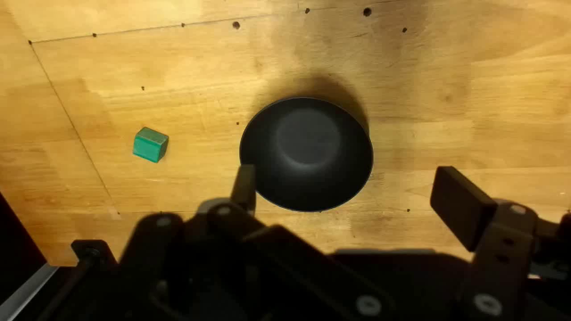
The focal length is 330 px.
Determine whether the black bowl seen at (x=307, y=190) is positioned at a distance of less than 20 centimetres from the camera. no
How far is the black bowl seen at (x=307, y=190) away from the green block seen at (x=150, y=145), in centimeters? 25.3
Depth reading at the green block seen at (x=150, y=145), in centimeters? 50.6
Between the point at (x=455, y=64) and the wooden table seen at (x=196, y=107), which is at greater depth? wooden table seen at (x=196, y=107)
What depth does the camera see the point at (x=47, y=166) at, in centimeters? 59.9
What's the length of the vector from the wooden table seen at (x=196, y=107) to the point at (x=455, y=64), in centimeters? 36.3
